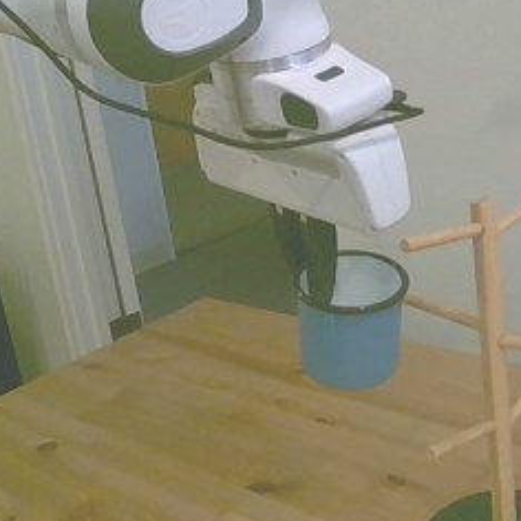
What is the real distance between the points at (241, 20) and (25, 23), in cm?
15.5
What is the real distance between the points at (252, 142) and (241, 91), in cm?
7.2
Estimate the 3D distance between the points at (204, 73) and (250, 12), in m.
0.15
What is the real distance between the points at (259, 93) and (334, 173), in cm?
7.4
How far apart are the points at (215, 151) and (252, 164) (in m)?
0.05
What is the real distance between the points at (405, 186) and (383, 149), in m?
0.03
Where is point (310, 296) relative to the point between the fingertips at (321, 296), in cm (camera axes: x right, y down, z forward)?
-0.9, -0.1, -0.9
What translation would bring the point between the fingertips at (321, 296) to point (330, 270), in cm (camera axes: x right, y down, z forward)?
0.7, -2.3, -1.8
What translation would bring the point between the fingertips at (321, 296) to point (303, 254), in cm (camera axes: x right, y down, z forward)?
-1.3, -3.6, -2.9
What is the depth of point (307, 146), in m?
0.61
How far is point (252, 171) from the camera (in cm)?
66.6
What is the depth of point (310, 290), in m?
0.69
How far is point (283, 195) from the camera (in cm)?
65.0
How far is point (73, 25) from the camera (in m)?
0.52
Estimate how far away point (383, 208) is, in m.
0.58
